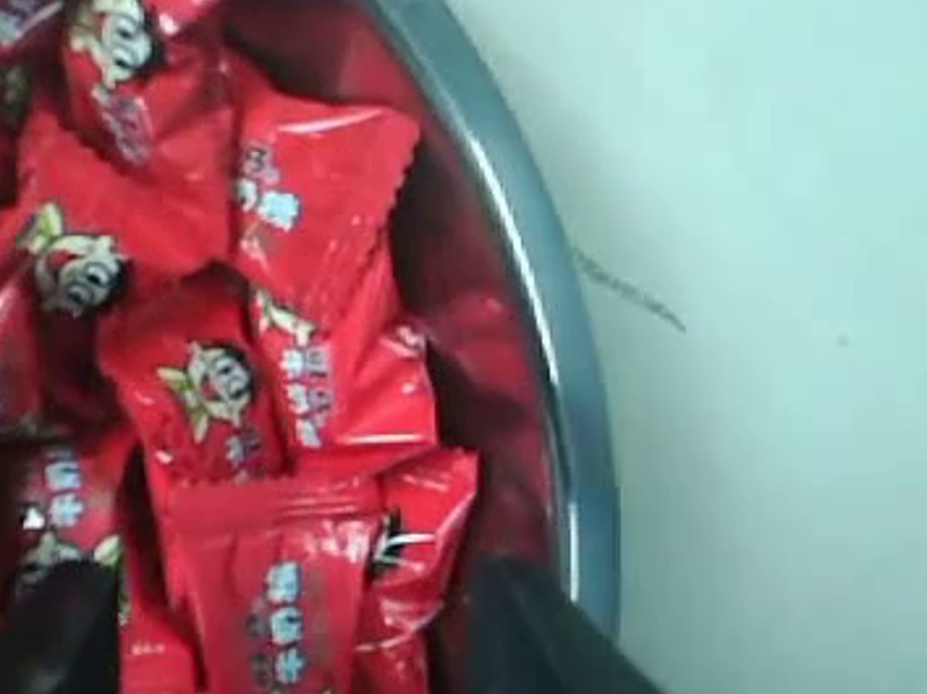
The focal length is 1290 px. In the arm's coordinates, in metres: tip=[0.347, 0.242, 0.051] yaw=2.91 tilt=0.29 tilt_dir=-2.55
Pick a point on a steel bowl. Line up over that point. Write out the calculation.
Steel bowl: at (346, 19)
Where the gripper would land: (231, 516)
Gap right in the image ≈ 0.012 m
Gap up in the image ≈ 0.060 m
Image right, in the arm's axes = (cos(yaw), sin(yaw)) = (cos(2.91), sin(2.91)) = (-0.973, 0.230)
Image up, in the arm's axes = (-sin(yaw), cos(yaw)) = (-0.230, -0.973)
Move = gap right · image right + gap up · image up = 0.012 · (-0.973, 0.230) + 0.060 · (-0.230, -0.973) = (-0.025, -0.056) m
Target = tip + move = (0.347, 0.242) + (-0.025, -0.056) = (0.322, 0.186) m
Distance to move = √((-0.025)² + (-0.056)²) = 0.061 m
Lined up before the move (within 0.02 m)? 0.061 ≥ 0.02, so no
